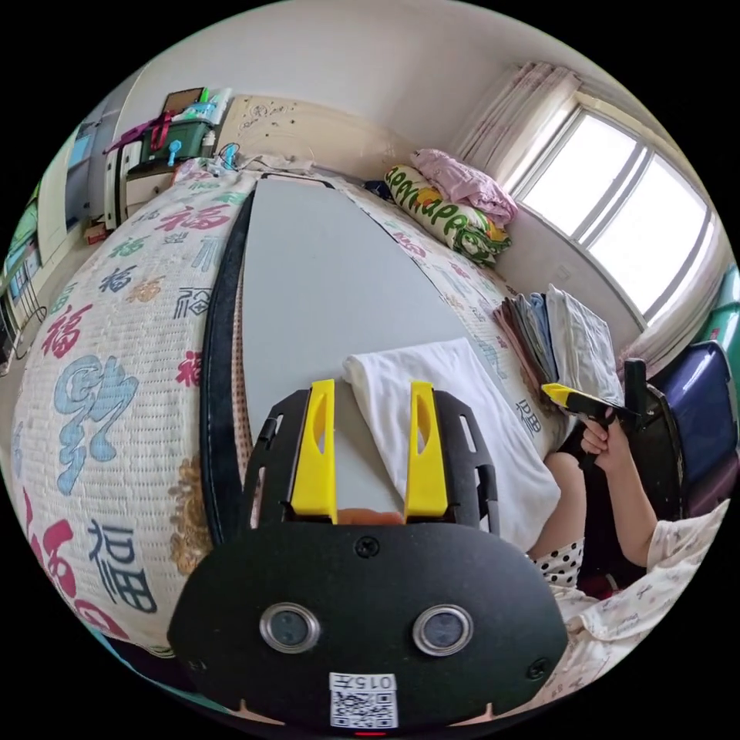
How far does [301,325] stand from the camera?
0.271 m

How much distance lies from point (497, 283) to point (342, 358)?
4.457ft

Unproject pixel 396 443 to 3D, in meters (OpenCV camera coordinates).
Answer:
(0.028, 0.072, 0.232)

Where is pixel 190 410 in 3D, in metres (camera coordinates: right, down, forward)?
(-0.185, 0.033, 0.174)

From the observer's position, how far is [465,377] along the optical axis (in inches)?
13.75

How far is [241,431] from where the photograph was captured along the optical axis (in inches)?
7.10

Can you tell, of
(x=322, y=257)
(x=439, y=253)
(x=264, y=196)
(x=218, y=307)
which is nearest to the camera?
(x=218, y=307)

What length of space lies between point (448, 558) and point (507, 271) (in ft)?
5.702

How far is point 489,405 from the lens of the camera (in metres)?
0.338

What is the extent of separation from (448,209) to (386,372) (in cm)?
126.1

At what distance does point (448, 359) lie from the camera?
349 mm

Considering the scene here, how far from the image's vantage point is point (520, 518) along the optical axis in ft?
0.781

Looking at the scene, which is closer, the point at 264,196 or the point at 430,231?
the point at 264,196

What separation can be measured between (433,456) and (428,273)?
2.137ft

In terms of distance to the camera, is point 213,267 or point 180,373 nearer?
point 180,373

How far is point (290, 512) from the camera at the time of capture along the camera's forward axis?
60 mm

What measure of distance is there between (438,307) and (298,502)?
0.480 metres

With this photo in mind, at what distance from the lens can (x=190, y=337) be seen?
0.208m

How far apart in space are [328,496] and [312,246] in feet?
1.595

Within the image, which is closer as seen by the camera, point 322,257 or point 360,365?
point 360,365

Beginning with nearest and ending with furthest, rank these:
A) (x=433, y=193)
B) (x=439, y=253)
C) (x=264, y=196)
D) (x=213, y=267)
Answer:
(x=213, y=267), (x=264, y=196), (x=439, y=253), (x=433, y=193)

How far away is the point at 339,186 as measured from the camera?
1.055m

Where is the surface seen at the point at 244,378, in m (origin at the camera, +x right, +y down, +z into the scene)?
(-0.132, 0.000, 0.203)
